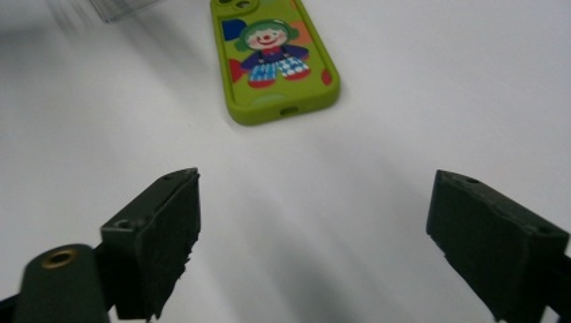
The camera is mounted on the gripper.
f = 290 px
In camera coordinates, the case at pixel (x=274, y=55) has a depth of 20.8cm.
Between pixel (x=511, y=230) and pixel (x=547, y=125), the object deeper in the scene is pixel (x=547, y=125).
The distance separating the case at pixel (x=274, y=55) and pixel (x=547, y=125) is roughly 17.3cm.
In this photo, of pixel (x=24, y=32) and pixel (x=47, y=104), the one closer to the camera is pixel (x=47, y=104).
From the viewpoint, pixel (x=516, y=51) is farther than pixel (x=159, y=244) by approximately 13.2cm.
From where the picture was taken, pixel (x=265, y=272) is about 13.9cm away.
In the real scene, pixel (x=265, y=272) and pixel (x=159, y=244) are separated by 7.9cm, point to point.
